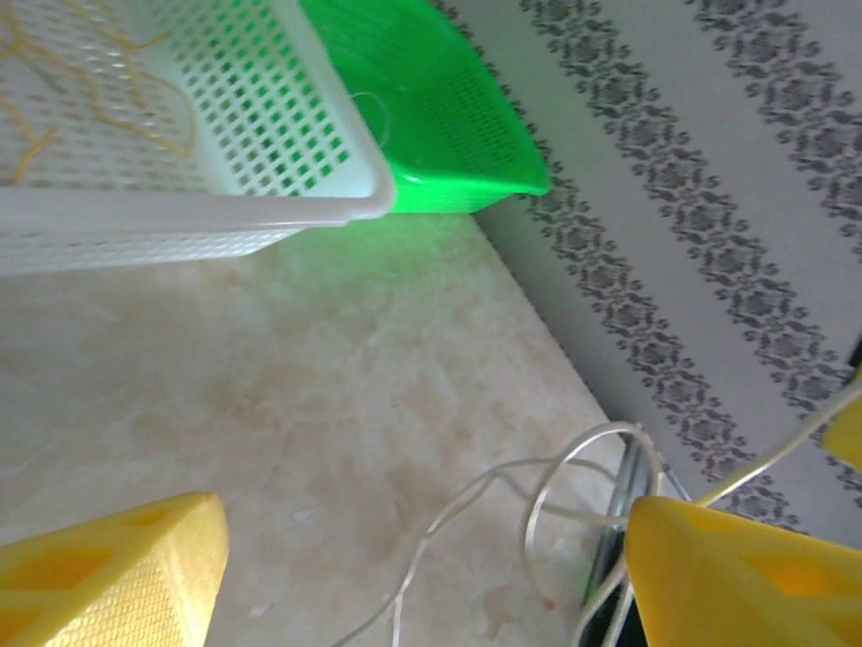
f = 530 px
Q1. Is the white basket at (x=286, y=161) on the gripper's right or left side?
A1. left

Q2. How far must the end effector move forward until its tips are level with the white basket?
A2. roughly 11.2 inches

